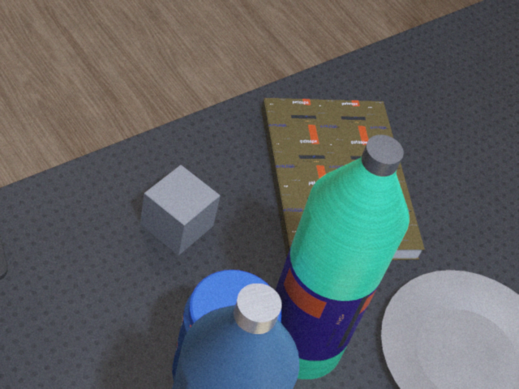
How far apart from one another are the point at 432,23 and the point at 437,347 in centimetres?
53.7

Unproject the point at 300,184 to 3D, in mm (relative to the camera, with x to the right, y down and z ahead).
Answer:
(47, -12, 1062)

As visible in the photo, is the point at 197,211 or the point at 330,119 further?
the point at 330,119

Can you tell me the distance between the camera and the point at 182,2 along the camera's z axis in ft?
7.83

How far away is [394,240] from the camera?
2.491 feet

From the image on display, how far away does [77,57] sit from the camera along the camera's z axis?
2.20 meters

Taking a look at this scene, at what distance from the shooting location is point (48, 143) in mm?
2024

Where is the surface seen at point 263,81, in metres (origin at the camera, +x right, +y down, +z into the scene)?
(0.011, -0.279, 2.261)

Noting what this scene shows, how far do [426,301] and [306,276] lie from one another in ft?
0.81

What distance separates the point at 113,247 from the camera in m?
0.99

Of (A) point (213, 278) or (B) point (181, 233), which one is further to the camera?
(B) point (181, 233)

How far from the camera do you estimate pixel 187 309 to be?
2.712 feet

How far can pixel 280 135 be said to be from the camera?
3.619ft

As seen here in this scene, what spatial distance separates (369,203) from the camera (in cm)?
73.4

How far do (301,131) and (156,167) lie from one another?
18.2cm

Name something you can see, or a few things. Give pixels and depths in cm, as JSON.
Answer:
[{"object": "cube", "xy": [179, 209], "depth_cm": 96.3}]

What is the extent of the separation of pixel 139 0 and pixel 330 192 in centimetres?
172.5

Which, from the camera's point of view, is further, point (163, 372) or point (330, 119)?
point (330, 119)
